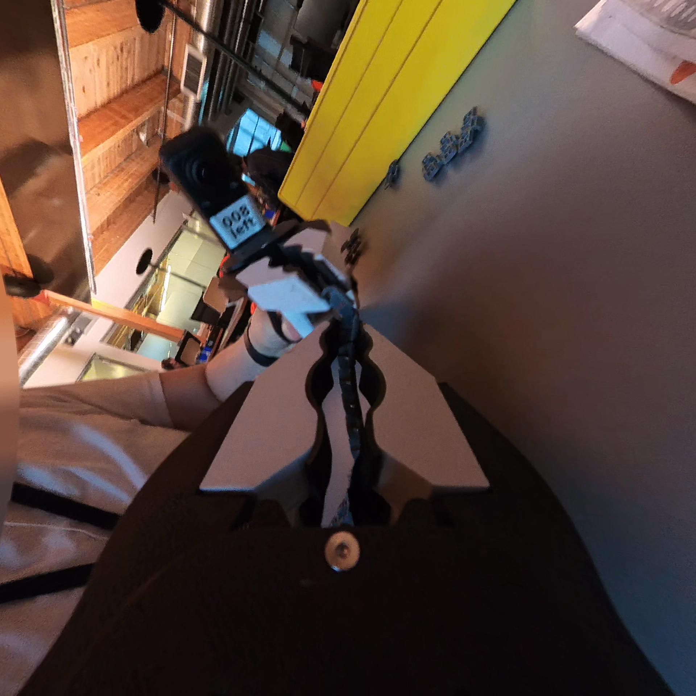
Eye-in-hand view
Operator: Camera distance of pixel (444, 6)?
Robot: Its depth is about 23.4 cm.
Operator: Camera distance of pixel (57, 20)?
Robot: Its depth is about 220.8 cm.
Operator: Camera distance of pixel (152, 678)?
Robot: Its depth is about 3.8 cm.
